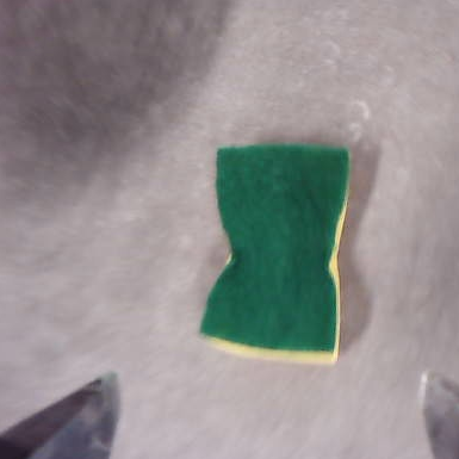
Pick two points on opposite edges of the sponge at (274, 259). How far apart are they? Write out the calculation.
Actual span ≈ 10.1 cm
Opposite edges: (268, 354), (282, 143)
Span in pixels = √((282 − 268)² + (354 − 143)²) = 211 px
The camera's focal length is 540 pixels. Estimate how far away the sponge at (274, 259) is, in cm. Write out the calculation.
Depth = focal length × actual span / span in pixels = 540 × 10.1 / 211 = 25.8 cm
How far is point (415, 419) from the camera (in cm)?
26.6
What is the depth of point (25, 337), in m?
0.325
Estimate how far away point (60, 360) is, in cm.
31.7
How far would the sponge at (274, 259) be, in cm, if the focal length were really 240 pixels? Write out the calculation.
Depth = focal length × actual span / span in pixels = 240 × 10.1 / 211 = 11.5 cm
